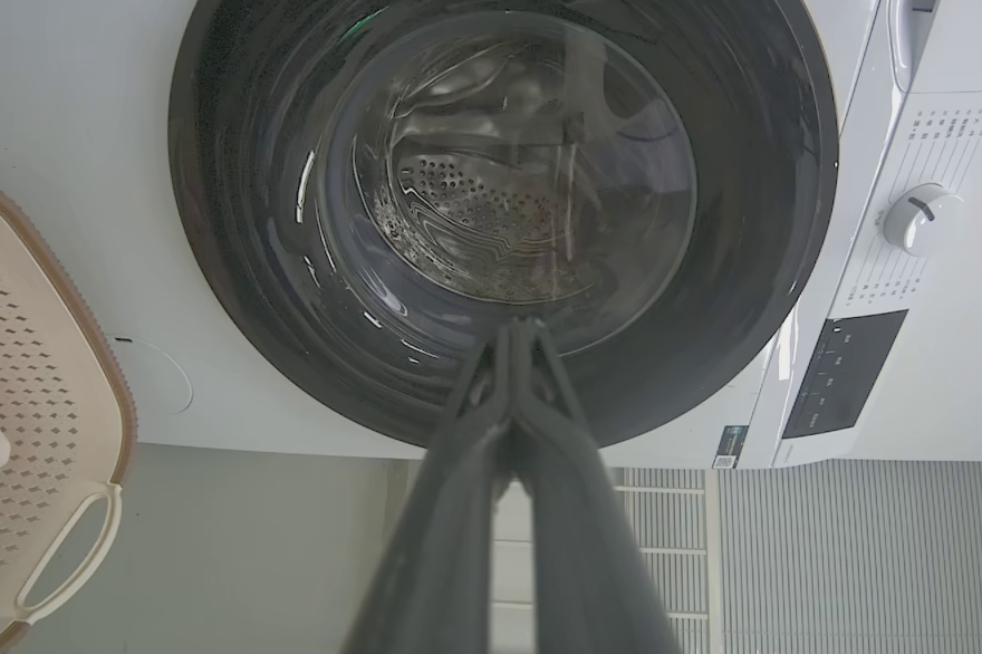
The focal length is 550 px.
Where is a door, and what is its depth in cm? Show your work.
Position in the image: (258, 194)
Opposite edges: (173, 181), (835, 181)
Size in pixels = 835 − 173 = 662 px
True size ≈ 48.9 cm
Distance from the camera = focal length × true size / size in pixels = 550 × 48.9 / 662 = 40.6 cm
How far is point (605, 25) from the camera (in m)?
0.376
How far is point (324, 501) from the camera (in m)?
1.265
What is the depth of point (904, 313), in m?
0.509
